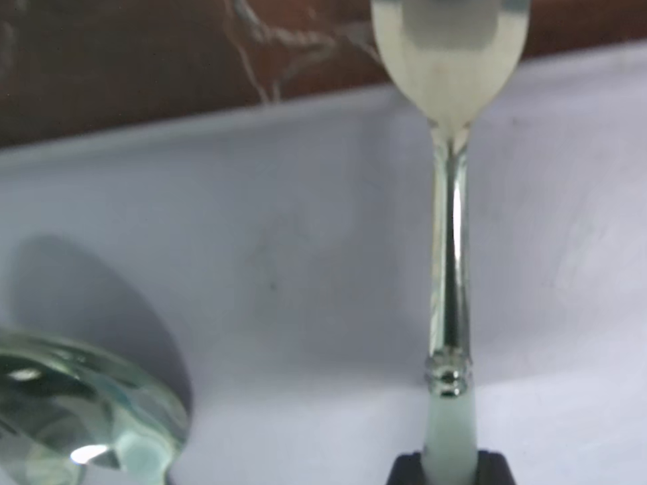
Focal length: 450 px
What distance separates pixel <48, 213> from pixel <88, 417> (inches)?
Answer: Straight line: 1.7 inches.
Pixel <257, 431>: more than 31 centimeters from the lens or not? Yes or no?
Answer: No
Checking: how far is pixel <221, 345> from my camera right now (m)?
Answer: About 0.122 meters from the camera.
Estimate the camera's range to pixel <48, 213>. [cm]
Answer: It's 11.8 centimeters away.
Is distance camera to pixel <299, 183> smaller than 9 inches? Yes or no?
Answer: Yes
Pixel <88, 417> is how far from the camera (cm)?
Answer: About 11.8 centimeters from the camera.
